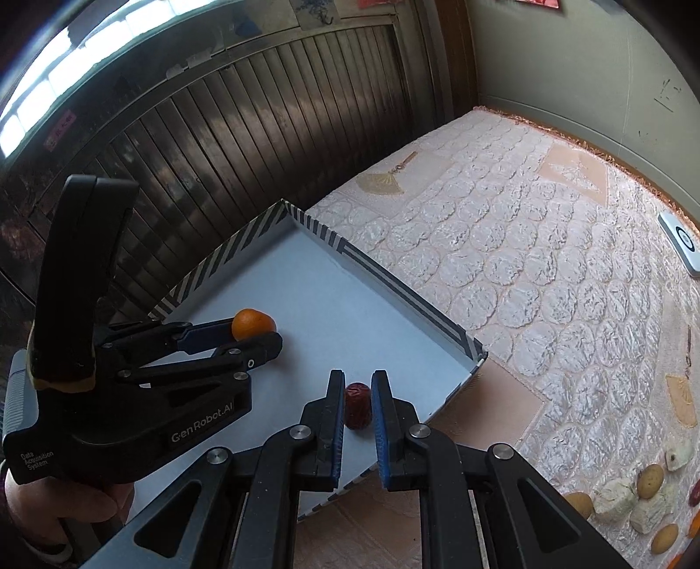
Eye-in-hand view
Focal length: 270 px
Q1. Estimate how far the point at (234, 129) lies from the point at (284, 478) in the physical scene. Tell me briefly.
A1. It's about 14.6 inches.

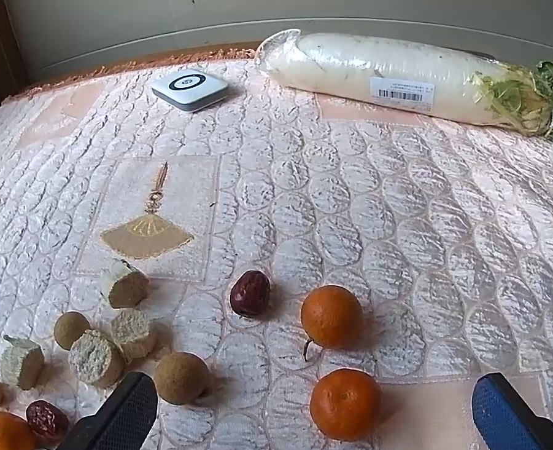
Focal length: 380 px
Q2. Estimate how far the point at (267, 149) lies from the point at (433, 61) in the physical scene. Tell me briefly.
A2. It's about 6.9 inches.

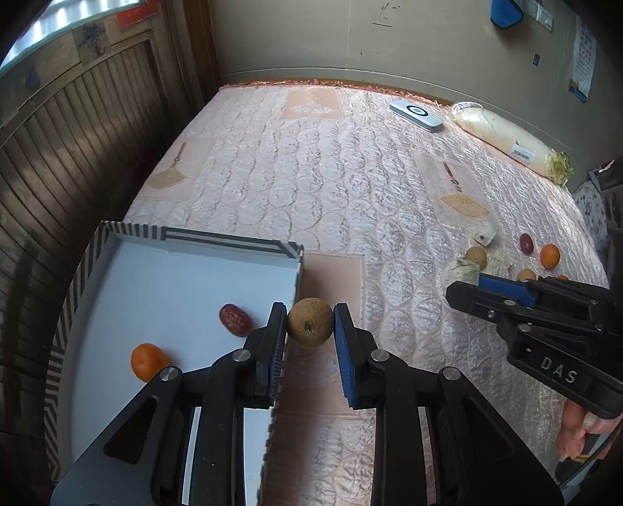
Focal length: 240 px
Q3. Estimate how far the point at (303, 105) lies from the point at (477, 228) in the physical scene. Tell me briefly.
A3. It's about 13.3 inches.

